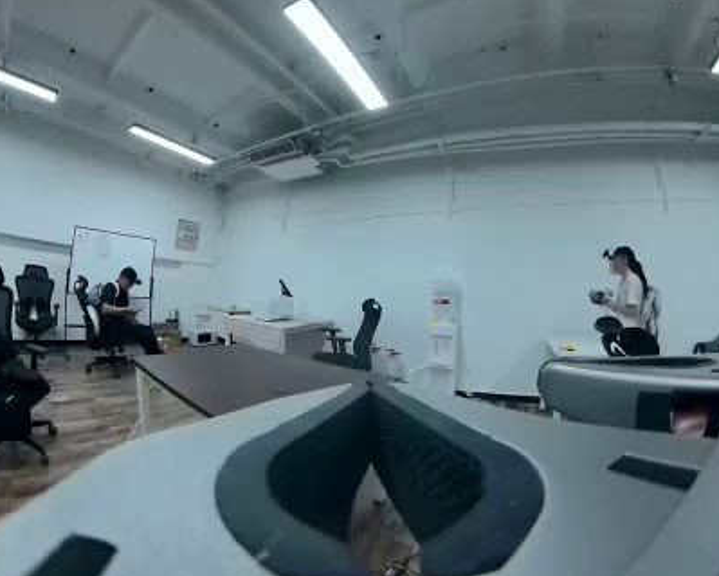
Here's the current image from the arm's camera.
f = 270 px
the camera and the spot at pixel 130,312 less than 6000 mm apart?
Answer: Yes.
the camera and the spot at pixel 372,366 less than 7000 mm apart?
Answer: Yes.
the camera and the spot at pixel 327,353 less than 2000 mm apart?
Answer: No.
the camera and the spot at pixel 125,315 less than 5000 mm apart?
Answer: Yes.
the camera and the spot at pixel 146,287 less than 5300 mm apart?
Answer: Yes.
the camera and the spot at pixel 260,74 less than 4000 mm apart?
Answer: Yes.
